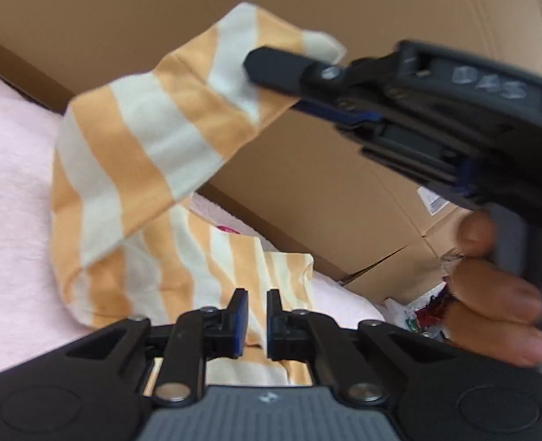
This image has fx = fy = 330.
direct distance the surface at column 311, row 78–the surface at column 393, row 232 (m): 0.408
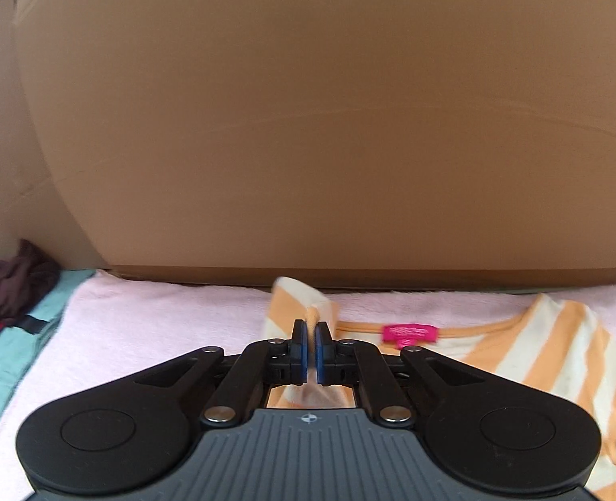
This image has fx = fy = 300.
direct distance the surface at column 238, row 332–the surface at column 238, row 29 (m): 0.225
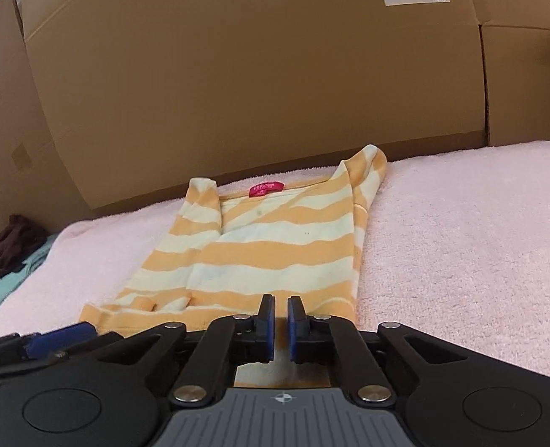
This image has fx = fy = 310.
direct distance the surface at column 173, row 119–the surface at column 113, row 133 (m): 0.115
